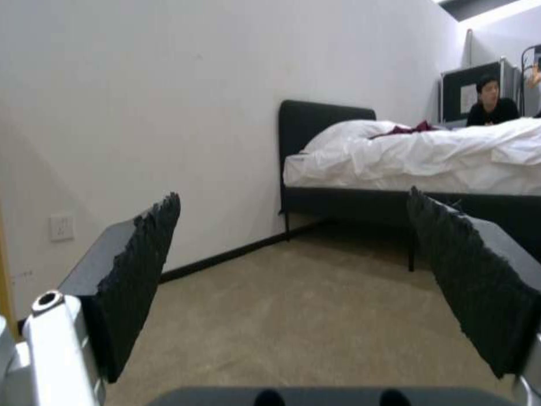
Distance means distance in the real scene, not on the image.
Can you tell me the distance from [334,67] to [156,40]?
161.9 cm

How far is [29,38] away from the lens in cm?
122.7

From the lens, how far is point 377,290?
1.339 meters

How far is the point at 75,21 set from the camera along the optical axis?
1.328m

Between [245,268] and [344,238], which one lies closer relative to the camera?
[245,268]

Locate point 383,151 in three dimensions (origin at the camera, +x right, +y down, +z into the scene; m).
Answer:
(0.632, -0.219, 1.581)

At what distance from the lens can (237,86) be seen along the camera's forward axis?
192.6 cm

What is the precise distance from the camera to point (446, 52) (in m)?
4.470

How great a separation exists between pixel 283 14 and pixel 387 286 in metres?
1.674

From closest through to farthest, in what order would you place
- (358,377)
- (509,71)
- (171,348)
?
(358,377) → (171,348) → (509,71)

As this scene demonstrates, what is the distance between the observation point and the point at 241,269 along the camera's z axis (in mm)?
1719

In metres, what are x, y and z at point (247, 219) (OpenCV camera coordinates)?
(-0.165, 0.090, 2.007)

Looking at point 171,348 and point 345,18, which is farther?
point 345,18

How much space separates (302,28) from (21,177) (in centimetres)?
199.2

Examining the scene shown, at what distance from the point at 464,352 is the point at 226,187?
4.674ft

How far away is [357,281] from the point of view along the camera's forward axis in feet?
4.755

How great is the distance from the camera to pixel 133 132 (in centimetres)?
150.6

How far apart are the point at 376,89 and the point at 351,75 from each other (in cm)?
46.9

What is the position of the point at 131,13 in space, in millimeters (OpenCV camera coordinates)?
(-728, -746, 1484)

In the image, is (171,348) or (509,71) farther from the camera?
(509,71)

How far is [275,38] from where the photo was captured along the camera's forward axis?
83.70 inches

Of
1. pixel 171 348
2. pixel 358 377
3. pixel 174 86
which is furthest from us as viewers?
pixel 174 86

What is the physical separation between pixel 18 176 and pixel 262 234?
1376mm
